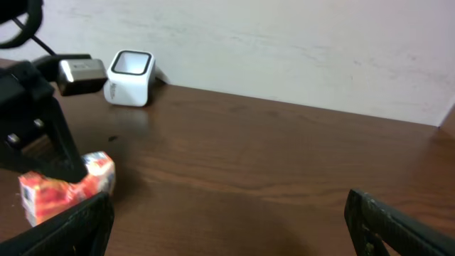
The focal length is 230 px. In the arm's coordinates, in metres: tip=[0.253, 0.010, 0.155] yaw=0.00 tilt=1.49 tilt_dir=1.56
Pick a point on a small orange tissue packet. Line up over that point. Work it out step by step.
Small orange tissue packet: at (51, 195)
Where the gripper would land: below the image
Error right in the image: about -0.136 m
Error up in the image: about 0.070 m
Image right, in the arm's axes = (cos(yaw), sin(yaw)) = (cos(0.00), sin(0.00)) = (1.000, 0.000)
Image up, in the arm's axes = (-sin(yaw), cos(yaw)) = (0.000, 1.000)
Move = error right * image right + error up * image up = -0.136 * (1.000, 0.000) + 0.070 * (0.000, 1.000) = (-0.136, 0.070) m
Goal = tip + move = (0.253, 0.010) + (-0.136, 0.070) = (0.117, 0.080) m
Length of the move = sqrt((-0.136)^2 + 0.070^2) = 0.153 m
Lined up to begin with (within 0.02 m)? 0.153 >= 0.02, so no
